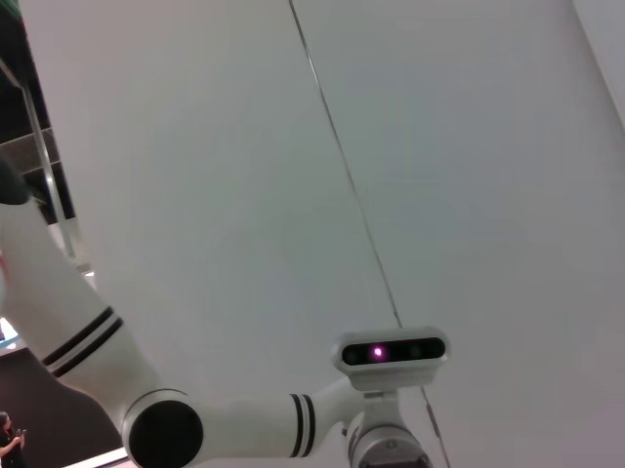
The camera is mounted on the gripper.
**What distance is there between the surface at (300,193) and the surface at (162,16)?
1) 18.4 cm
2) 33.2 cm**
2)

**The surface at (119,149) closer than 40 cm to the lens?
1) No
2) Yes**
1)

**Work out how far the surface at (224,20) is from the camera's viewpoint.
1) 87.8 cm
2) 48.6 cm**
1)

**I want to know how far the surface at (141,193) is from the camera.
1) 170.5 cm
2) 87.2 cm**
2)

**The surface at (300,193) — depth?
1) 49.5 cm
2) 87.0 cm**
2)

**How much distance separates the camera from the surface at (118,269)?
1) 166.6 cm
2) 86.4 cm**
2)

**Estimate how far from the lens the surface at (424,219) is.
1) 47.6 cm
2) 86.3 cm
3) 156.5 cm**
2)

